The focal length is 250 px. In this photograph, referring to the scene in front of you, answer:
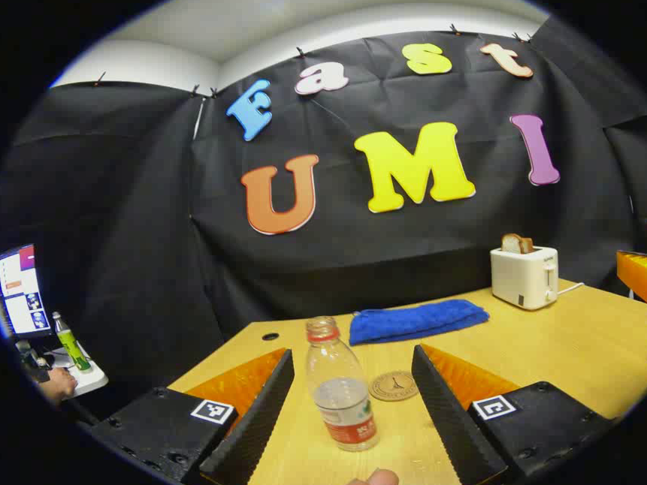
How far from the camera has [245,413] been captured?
0.07 metres

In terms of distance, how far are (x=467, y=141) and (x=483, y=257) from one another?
42.4cm

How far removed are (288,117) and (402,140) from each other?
42.7cm

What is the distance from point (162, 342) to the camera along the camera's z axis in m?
0.60

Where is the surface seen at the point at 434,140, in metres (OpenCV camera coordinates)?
(0.335, -0.371, 0.634)

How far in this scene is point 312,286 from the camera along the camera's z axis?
0.73 meters

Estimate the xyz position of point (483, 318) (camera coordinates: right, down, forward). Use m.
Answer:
(0.364, 0.198, 0.437)

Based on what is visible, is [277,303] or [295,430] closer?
[295,430]

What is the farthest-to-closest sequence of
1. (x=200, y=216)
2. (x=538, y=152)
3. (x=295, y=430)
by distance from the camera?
(x=200, y=216)
(x=538, y=152)
(x=295, y=430)

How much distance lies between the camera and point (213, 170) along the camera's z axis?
2.735ft

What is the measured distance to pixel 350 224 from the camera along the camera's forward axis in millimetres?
697

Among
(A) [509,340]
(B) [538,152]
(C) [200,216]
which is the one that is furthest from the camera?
(C) [200,216]

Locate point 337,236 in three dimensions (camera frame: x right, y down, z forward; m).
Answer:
(0.042, -0.019, 0.705)

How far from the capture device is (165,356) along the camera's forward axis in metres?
0.59

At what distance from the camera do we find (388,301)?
672 millimetres

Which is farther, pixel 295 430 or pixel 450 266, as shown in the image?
pixel 450 266

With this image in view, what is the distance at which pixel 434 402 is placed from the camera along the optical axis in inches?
3.18

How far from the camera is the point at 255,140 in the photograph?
2.660 feet

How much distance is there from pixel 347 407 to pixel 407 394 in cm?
16.5

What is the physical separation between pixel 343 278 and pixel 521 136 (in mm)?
808

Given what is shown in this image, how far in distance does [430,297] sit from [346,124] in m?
0.69

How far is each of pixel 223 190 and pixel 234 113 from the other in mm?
411
